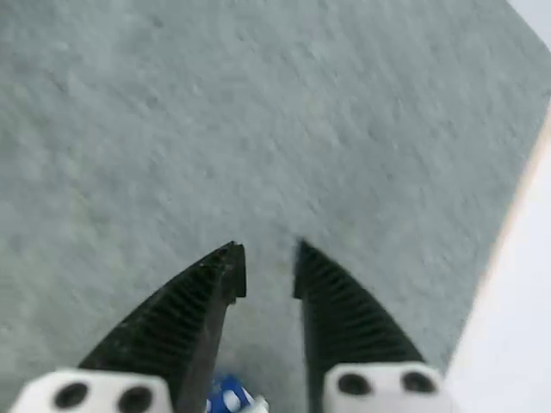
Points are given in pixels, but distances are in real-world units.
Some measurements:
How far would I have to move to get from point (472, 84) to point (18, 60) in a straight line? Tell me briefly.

Looks like 0.350 metres.

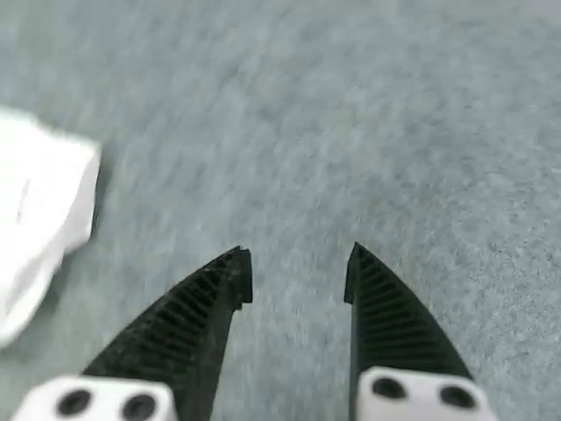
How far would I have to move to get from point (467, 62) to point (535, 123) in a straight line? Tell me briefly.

Looks like 0.066 metres.

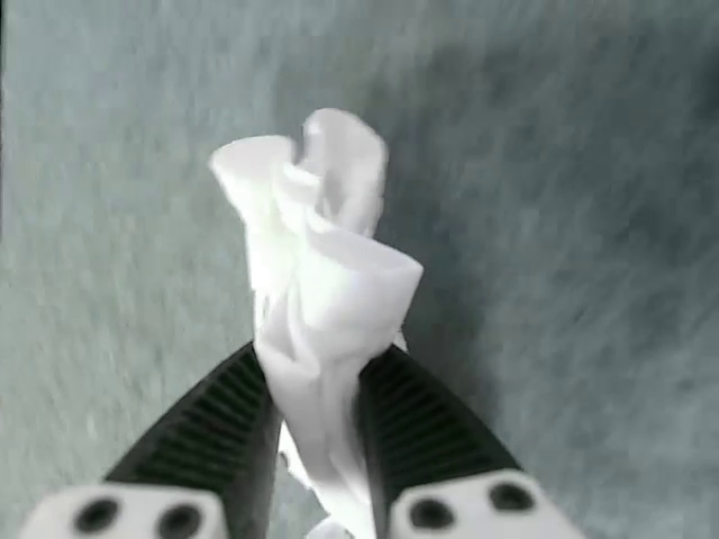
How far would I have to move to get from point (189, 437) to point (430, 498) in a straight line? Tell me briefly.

Looks like 0.043 metres.

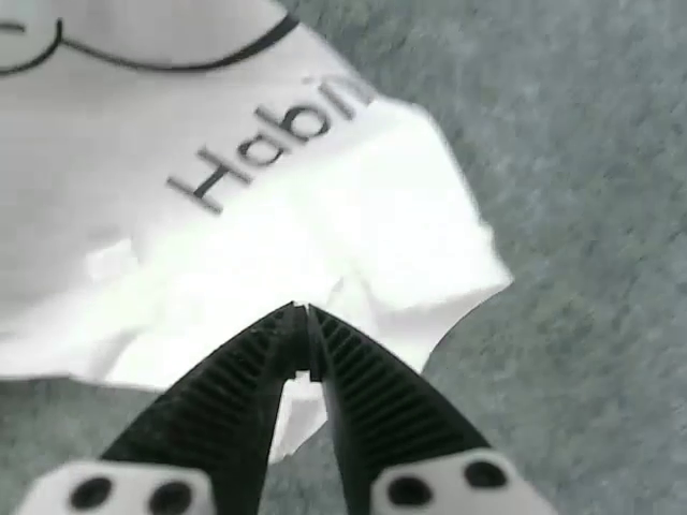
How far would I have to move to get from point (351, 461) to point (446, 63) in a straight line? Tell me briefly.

Looks like 0.125 metres.

